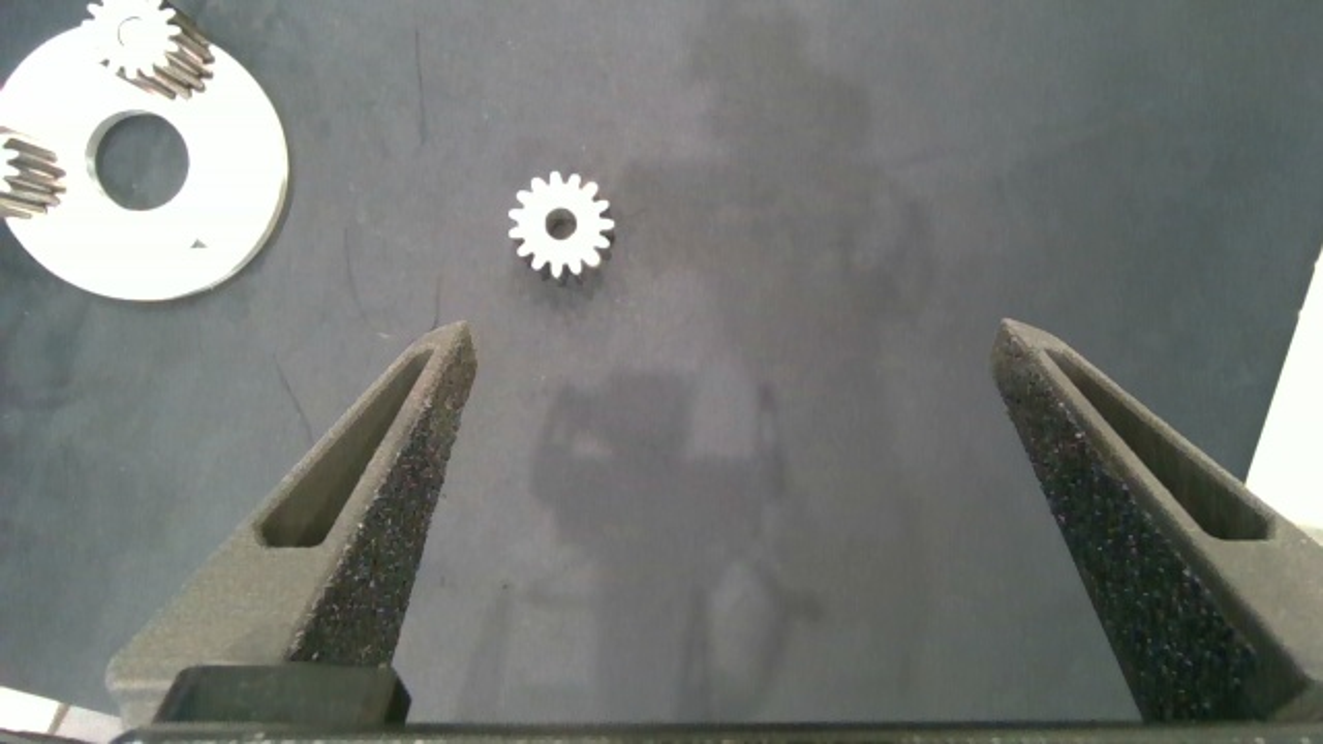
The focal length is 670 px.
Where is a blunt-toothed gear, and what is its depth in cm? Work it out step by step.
Pixel: (38, 184)
Opposite edges: (32, 141), (32, 215)
Span in pixels = 215 - 141 = 74 px
True span ~ 3.5 cm
Distance = focal length * true span / span in pixels = 670 * 3.5 / 74 = 31.7 cm
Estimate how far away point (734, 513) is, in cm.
35.9
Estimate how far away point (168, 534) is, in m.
0.344
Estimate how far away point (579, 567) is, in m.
0.355
